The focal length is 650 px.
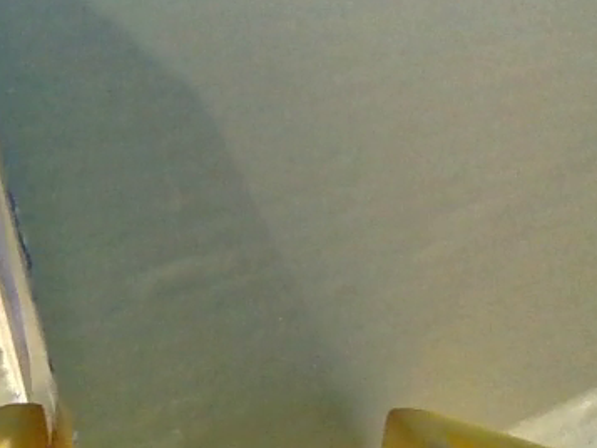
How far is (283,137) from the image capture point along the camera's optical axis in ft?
0.31

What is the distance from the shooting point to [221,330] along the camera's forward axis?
0.290 ft

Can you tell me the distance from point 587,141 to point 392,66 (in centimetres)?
4.6

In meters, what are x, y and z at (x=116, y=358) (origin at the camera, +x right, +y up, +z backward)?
(-0.023, -0.017, -0.081)

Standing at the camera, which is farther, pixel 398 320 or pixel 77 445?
pixel 398 320

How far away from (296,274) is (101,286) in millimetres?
29

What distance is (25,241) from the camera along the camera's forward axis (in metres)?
0.07

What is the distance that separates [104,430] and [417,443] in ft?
0.12

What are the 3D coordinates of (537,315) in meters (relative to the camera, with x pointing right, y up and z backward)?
(0.040, -0.015, -0.118)

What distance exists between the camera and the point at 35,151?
76mm

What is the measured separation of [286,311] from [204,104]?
0.03 metres

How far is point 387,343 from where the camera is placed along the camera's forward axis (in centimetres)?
10.2

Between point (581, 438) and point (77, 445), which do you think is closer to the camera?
point (77, 445)

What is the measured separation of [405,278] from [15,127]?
0.06m

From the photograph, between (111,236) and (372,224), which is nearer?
(111,236)

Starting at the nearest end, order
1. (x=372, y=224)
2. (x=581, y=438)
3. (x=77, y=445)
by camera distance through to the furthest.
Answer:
(x=77, y=445), (x=372, y=224), (x=581, y=438)

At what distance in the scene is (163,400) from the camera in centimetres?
8.4

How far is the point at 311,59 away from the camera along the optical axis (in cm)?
9.8

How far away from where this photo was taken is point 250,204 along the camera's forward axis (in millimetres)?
92

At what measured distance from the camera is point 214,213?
0.09 meters

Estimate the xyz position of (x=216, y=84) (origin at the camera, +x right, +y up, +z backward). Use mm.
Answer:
(-11, 19, -90)

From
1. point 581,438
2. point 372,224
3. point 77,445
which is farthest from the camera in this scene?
point 581,438

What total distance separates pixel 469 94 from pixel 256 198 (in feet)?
0.15
